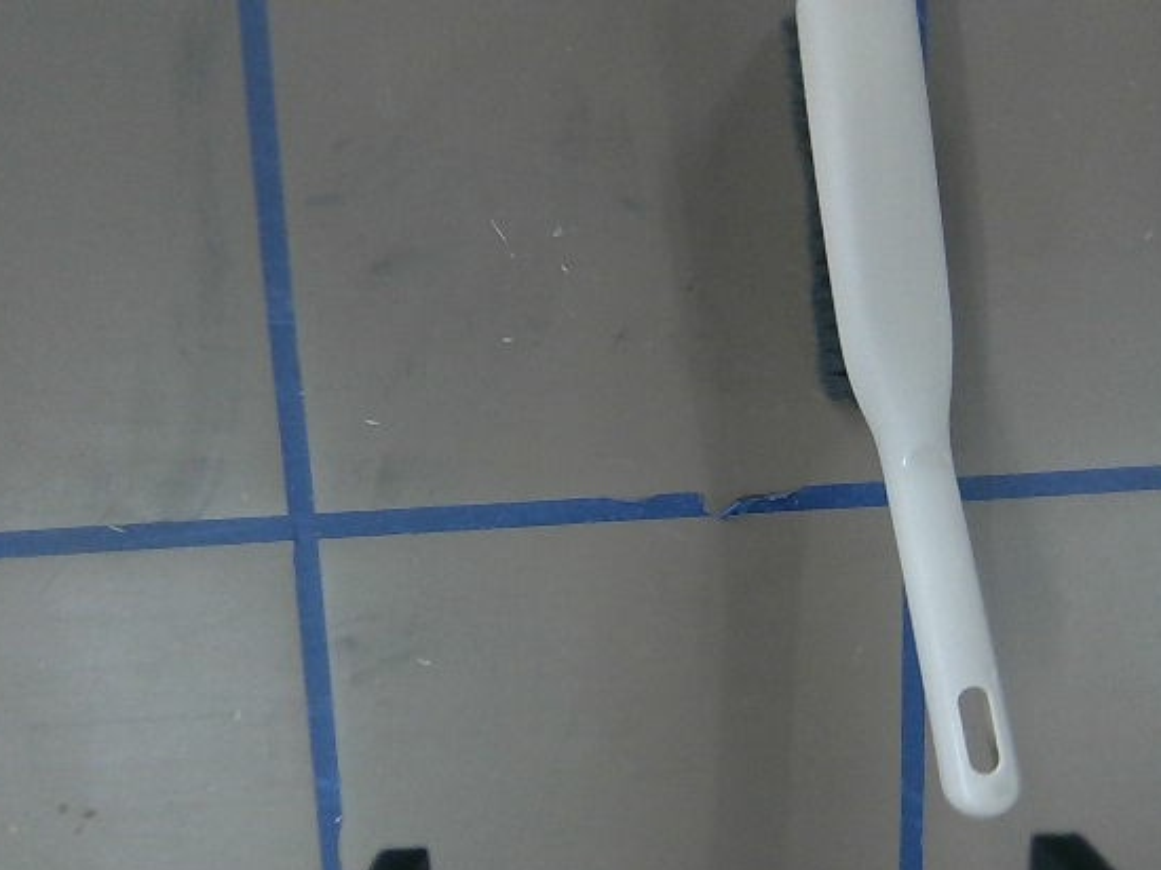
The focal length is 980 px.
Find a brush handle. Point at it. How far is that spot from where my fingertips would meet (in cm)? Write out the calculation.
Where the fingertips would meet: at (723, 863), depth ≈ 16.0 cm
Brush handle: at (972, 733), depth ≈ 31.3 cm
Ahead = object depth - fingertip depth = 31.3 - 16.0 = 15.3 cm
Right of the fingertips ≈ 9.1 cm
Down from the fingertips ≈ 1.4 cm
Distance = √(ahead² + right² + down²) = √(15.3² + 9.1² + 1.4²) = 17.9 cm
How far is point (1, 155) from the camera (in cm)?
34.1
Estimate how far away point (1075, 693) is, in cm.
40.5
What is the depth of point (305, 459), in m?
0.366
